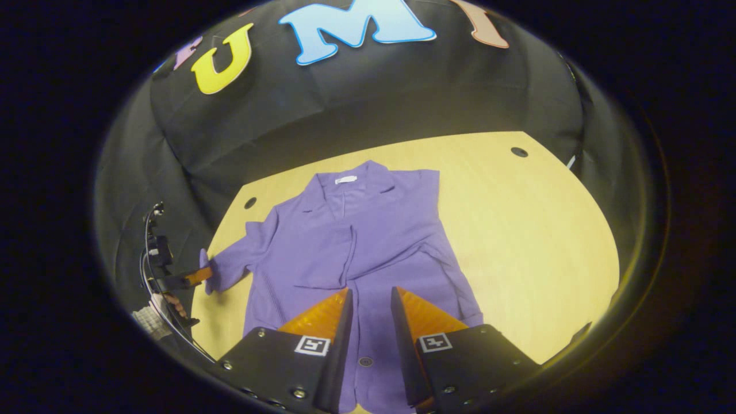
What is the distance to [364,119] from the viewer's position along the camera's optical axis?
1.587ft

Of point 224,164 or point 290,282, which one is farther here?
point 224,164

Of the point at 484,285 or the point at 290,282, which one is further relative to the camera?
the point at 290,282

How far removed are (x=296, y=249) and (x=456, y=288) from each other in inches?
11.93

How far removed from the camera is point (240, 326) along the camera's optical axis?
0.792 ft

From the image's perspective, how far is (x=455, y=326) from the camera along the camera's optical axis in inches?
2.98

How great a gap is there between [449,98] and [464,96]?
5.2cm

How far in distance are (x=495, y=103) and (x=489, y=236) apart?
50.6 cm

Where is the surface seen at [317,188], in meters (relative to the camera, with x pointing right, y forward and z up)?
(-0.129, 0.447, 0.065)

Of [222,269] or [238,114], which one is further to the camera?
[238,114]

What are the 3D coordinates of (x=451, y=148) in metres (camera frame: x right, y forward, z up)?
(0.242, 0.472, 0.210)

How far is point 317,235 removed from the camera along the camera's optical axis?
1.181ft

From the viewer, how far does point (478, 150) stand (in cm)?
43.7

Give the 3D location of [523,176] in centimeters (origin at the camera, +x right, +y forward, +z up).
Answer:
(37.6, 32.3, 9.8)

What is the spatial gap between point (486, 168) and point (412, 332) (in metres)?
0.448

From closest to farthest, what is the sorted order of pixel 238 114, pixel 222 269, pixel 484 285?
pixel 484 285
pixel 222 269
pixel 238 114

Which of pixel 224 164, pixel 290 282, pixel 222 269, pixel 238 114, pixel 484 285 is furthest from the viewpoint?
pixel 224 164

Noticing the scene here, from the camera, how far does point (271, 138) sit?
0.519 meters

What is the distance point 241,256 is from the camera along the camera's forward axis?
37.4 cm

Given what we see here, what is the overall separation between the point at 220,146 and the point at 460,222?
0.848 meters

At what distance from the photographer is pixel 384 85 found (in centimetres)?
38.8

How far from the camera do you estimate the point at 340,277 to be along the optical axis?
271mm

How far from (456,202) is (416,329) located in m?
0.308
